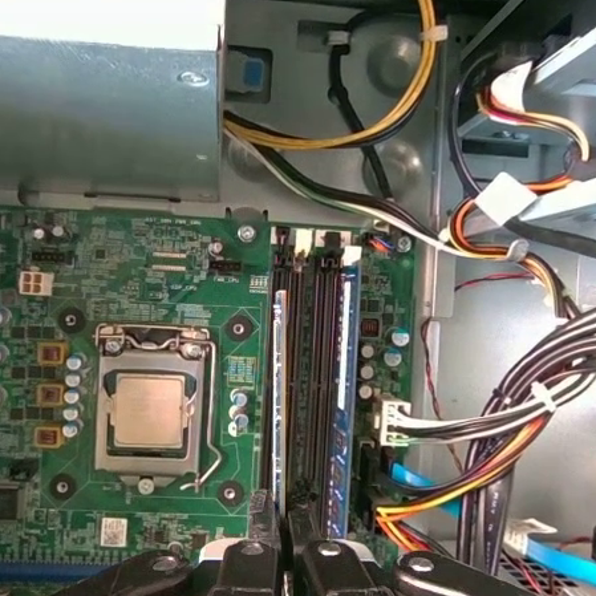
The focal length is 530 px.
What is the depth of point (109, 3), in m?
0.10
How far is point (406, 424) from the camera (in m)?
0.21
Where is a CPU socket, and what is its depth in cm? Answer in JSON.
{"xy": [157, 369], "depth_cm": 23.4}
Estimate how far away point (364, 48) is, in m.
0.26
